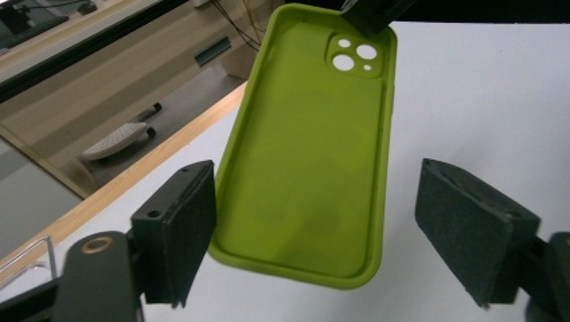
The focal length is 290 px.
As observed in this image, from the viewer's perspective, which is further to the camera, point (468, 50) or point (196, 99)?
point (196, 99)

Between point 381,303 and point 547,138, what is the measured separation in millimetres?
206

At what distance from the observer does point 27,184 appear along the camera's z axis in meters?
1.152

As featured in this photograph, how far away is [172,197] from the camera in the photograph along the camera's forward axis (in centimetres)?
7.4

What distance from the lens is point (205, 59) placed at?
1.490m

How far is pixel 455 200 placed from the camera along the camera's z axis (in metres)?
0.079

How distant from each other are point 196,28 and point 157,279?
154.6 cm

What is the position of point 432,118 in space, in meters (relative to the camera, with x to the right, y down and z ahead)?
(0.158, -0.045, 0.314)

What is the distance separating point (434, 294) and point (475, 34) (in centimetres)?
37.0

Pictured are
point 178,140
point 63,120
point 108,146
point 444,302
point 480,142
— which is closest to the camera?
point 444,302

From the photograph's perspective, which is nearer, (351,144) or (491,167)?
(351,144)

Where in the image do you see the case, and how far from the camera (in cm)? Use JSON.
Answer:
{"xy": [309, 154], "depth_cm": 14.5}

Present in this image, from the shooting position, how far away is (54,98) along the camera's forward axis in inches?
45.06

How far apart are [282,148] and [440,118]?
0.237 metres

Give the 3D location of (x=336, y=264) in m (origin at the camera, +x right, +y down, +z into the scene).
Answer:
(0.022, 0.044, 0.123)

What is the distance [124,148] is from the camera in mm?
1865

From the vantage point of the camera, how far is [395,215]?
0.247 meters

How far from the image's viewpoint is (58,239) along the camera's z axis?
408 millimetres
